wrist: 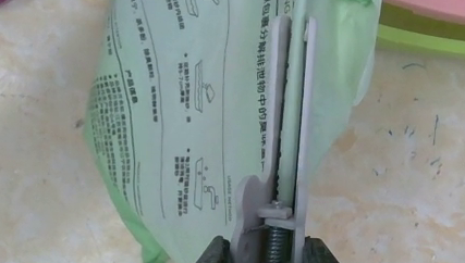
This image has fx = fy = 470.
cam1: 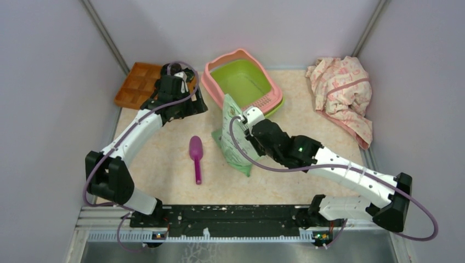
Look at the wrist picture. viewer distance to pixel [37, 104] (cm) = 35.1
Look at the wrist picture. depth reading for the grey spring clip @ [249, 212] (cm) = 12.9
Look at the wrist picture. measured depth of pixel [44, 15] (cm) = 36.1
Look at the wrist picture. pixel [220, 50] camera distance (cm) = 21.8
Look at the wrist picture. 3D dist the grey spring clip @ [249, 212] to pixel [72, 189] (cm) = 24.6
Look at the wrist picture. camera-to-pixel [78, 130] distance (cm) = 35.0
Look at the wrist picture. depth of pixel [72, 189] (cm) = 34.4
